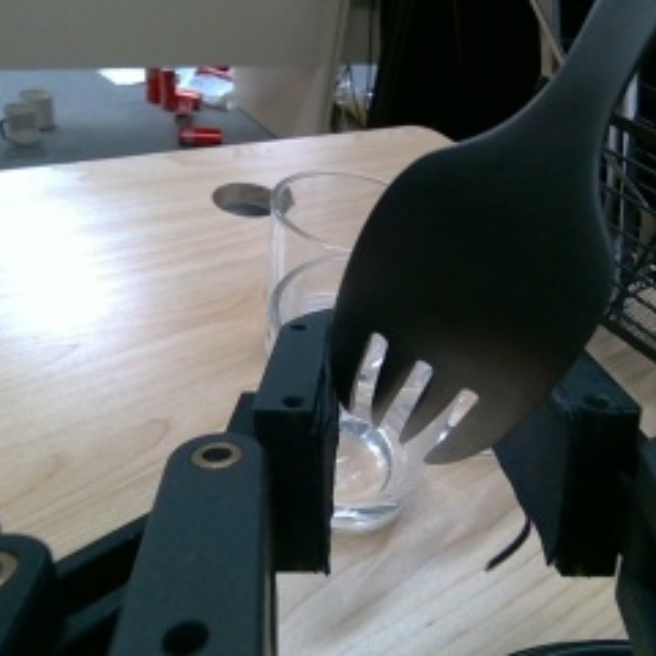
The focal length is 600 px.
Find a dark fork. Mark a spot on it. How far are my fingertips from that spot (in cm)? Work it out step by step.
Where the fingertips would meet: pixel (415, 366), depth ~ 11.4 cm
Dark fork: pixel (476, 282), depth ~ 7.2 cm
Forward = object depth - fingertip depth = 7.2 - 11.4 = -4.2 cm
Right of the fingertips ~ 0.4 cm
Down from the fingertips ~ -1.3 cm
Total distance = sqrt(forward**2 + right**2 + down**2) = sqrt((-4.2)**2 + 0.4**2 + (-1.3)**2) = 4.4 cm
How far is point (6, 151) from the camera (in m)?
1.692
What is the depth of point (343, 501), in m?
0.237
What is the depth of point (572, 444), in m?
0.077
